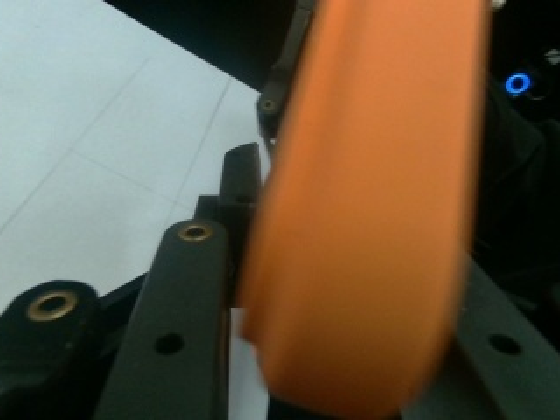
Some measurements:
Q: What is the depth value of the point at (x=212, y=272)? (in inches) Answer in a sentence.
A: The estimated depth of the point at (x=212, y=272) from the camera is 3 in.
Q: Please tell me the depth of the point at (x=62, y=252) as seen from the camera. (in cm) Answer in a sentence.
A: The estimated depth of the point at (x=62, y=252) from the camera is 24 cm.
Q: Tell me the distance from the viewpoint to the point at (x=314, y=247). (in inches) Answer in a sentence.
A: In this image, the depth of the point at (x=314, y=247) is roughly 2 in.
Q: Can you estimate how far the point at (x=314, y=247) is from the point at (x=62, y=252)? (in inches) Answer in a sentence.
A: The vector from the point at (x=62, y=252) to the point at (x=314, y=247) has a length of 9 in.
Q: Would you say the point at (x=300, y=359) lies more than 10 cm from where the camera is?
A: Nope.
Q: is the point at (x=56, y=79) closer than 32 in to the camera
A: Yep.
